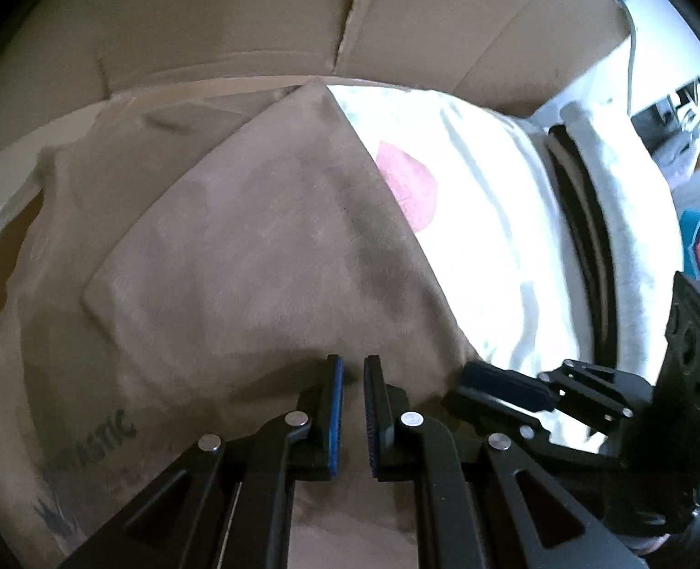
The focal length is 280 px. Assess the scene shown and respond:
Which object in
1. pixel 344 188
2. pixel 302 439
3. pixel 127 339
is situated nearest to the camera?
pixel 302 439

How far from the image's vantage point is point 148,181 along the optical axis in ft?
0.433

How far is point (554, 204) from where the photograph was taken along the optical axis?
8.16 inches

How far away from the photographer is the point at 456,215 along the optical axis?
0.174 metres

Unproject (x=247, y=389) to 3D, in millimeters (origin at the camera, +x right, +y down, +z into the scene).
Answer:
(-49, 49, 121)

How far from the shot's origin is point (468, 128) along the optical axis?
19.6 centimetres

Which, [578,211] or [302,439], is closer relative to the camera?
[302,439]

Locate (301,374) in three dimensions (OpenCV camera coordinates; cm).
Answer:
(-2.3, 4.3, 12.9)

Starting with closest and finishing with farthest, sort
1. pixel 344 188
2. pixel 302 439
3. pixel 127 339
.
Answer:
pixel 302 439 → pixel 127 339 → pixel 344 188

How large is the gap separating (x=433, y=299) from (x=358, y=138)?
111 millimetres

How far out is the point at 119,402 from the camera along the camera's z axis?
0.334 feet

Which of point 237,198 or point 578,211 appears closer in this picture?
point 237,198

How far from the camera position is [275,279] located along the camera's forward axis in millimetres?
137

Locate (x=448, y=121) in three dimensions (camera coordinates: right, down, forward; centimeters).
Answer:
(7.9, -13.2, 19.3)

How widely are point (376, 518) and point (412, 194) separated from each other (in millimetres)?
196

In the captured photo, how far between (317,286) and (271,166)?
7.8 cm

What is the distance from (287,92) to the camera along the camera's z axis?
16.4cm

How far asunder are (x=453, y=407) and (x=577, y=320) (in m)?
0.164

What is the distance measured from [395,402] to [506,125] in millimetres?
273

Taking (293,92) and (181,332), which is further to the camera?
(293,92)

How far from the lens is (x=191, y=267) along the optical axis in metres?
0.129

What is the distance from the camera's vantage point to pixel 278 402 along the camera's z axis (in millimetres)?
124

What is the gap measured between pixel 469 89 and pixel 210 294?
1.079ft
